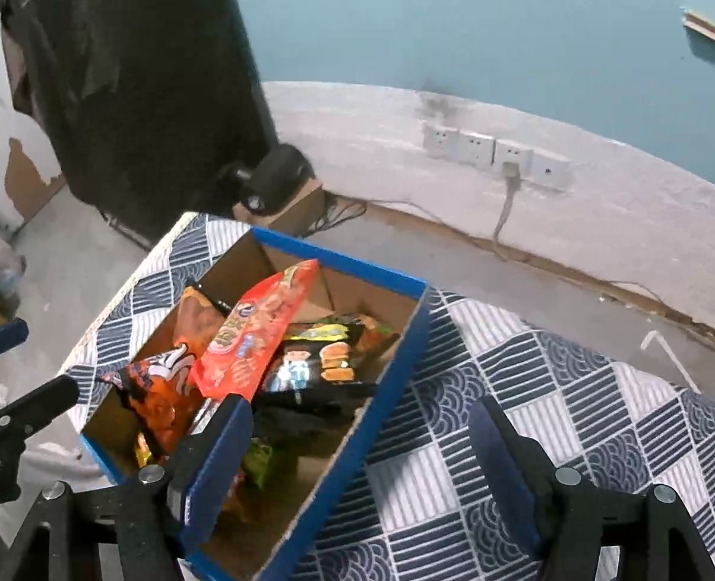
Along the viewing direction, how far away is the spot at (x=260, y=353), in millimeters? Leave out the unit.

257

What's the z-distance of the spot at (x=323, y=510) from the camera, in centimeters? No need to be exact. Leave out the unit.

26

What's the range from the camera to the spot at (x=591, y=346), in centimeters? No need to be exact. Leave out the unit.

75

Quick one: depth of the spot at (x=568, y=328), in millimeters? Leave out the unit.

789

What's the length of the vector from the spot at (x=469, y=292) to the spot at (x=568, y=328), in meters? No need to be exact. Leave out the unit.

0.27

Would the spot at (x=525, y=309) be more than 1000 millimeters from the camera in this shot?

No

